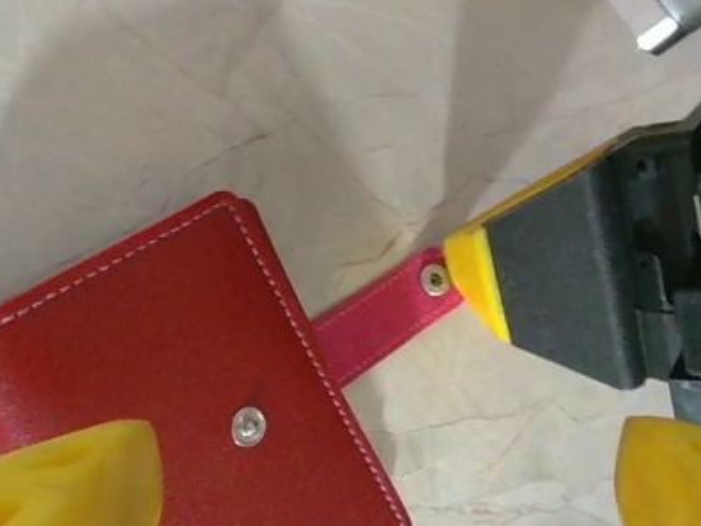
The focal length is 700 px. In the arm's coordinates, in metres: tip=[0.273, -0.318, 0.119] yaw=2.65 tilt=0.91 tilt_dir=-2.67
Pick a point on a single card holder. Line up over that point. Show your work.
Single card holder: pixel (163, 378)
Spot straight below the gripper: (175, 425)
Error right in the picture ≈ -0.003 m
Error up in the picture ≈ 0.011 m
Picture right, in the arm's axes = (cos(yaw), sin(yaw)) = (cos(2.65), sin(2.65)) = (-0.882, 0.472)
Picture up, in the arm's axes = (-sin(yaw), cos(yaw)) = (-0.472, -0.882)
Move = error right · picture right + error up · picture up = -0.003 · (-0.882, 0.472) + 0.011 · (-0.472, -0.882) = (-0.003, -0.011) m
Goal = tip + move = (0.273, -0.318) + (-0.003, -0.011) = (0.270, -0.329) m
Distance to move = √((-0.003)² + (-0.011)²) = 0.011 m
Already lined up (within 0.02 m)? 0.011 < 0.02, so yes
